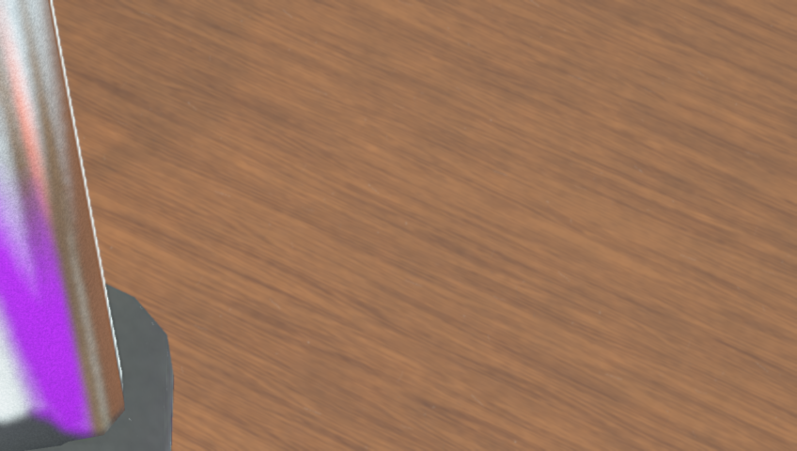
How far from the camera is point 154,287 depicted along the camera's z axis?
2.32m

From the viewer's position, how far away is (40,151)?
0.59 metres

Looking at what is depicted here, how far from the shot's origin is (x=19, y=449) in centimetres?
64.4

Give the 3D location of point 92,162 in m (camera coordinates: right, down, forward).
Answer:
(-0.344, -0.071, 2.457)

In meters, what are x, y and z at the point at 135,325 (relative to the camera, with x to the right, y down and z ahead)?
(-0.085, 0.032, 0.708)

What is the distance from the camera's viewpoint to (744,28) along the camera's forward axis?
2.92 meters

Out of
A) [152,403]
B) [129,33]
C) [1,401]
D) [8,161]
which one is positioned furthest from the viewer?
[129,33]

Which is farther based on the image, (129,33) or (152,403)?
(129,33)

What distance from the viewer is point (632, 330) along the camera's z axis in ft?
7.92

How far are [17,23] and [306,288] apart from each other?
1.80 meters

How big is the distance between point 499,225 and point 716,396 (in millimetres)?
328

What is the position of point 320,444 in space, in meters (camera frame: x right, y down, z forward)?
(-0.078, 0.220, 2.190)

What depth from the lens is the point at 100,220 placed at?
238.4 cm

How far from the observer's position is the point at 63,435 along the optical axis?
64.8 centimetres

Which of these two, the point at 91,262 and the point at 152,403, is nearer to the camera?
the point at 91,262

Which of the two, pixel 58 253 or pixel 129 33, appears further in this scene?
pixel 129 33

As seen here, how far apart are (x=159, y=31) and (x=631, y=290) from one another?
2.189ft

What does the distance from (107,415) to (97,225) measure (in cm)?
173.2

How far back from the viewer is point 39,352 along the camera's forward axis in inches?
24.56

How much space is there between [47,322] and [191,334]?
166.1 centimetres

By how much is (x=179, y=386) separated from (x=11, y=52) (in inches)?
65.64

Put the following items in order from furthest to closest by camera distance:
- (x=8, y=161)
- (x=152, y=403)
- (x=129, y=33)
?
(x=129, y=33) > (x=152, y=403) > (x=8, y=161)

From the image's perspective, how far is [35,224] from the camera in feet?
1.97
